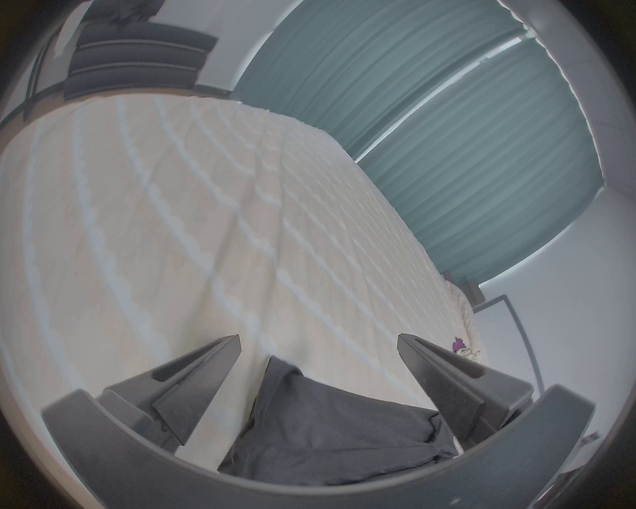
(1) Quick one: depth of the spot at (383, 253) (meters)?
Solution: ~0.497 m.
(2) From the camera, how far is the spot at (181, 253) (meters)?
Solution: ~0.140 m.
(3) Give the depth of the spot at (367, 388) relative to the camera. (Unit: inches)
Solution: ~8.0 in.
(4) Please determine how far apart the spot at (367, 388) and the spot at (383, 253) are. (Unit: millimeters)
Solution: ~374 mm.
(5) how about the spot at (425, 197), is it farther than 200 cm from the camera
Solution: No.
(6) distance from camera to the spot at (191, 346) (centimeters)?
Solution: ~11.0 cm.
